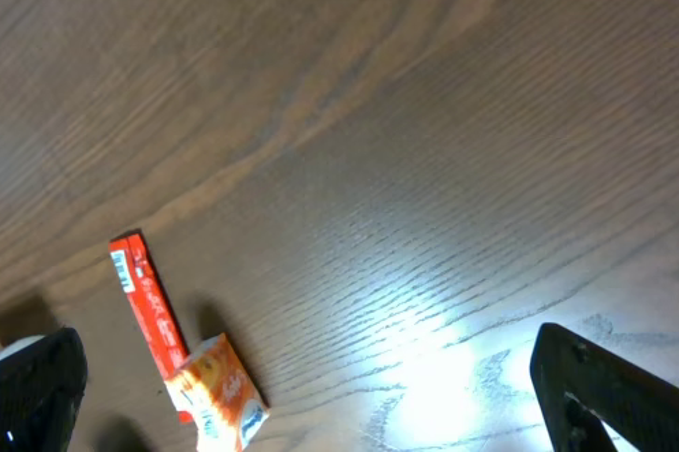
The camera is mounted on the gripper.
1. Turn the image upside down: which of the small crinkled packet at (x=212, y=389) or the red packet at (x=130, y=254) would now appear higher?
the small crinkled packet
2. Suppose the red packet at (x=130, y=254) stays put and the gripper edges left from the camera's view. Does the gap between them shrink?
yes
